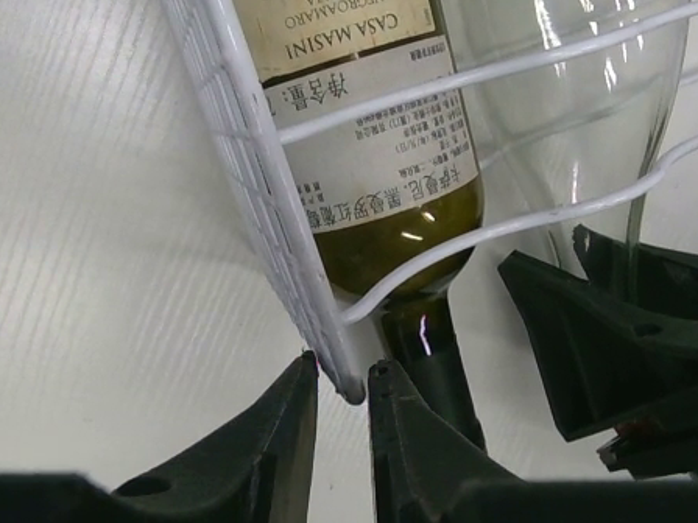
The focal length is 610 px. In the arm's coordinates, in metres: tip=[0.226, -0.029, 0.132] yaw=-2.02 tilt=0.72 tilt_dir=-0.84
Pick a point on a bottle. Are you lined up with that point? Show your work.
Bottle: at (340, 13)
Where the gripper would land if it went straight down: (347, 370)
Gap right in the image ≈ 0.009 m
Gap up in the image ≈ 0.090 m
Image right, in the arm's axes = (cos(yaw), sin(yaw)) = (cos(-2.02), sin(-2.02)) = (-0.434, -0.901)
Image up, in the arm's axes = (-sin(yaw), cos(yaw)) = (0.901, -0.434)
Move = gap right * image right + gap up * image up = 0.009 * (-0.434, -0.901) + 0.090 * (0.901, -0.434) = (0.077, -0.047) m
Goal = tip + move = (0.226, -0.029) + (0.077, -0.047) = (0.303, -0.076) m
Length of the move = sqrt(0.077^2 + (-0.047)^2) = 0.090 m
Lined up (within 0.02 m)? 0.090 >= 0.02, so no
